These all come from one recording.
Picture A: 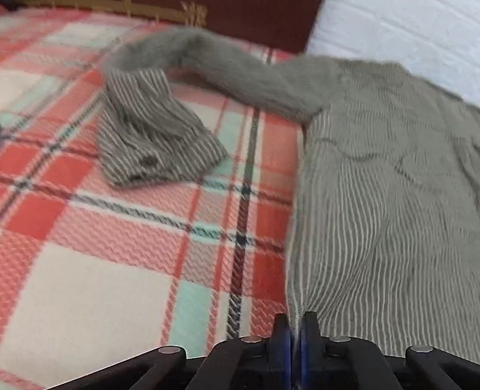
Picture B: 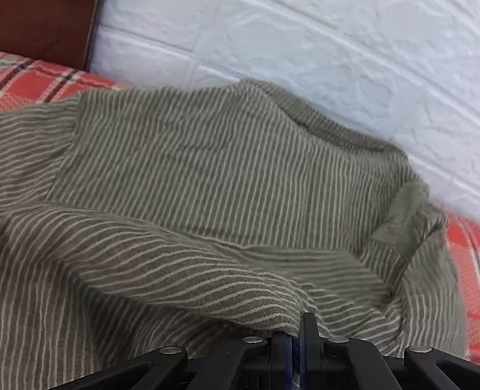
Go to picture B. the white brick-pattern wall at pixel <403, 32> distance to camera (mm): 281
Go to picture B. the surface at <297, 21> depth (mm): 292
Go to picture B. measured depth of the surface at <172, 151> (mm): 245
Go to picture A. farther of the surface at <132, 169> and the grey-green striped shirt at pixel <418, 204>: grey-green striped shirt at pixel <418, 204>
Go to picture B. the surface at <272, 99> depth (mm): 305
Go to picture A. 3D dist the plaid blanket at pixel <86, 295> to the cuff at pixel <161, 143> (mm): 128
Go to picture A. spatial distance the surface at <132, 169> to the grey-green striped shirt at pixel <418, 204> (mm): 229
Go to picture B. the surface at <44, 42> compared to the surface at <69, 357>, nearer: surface at <69, 357>
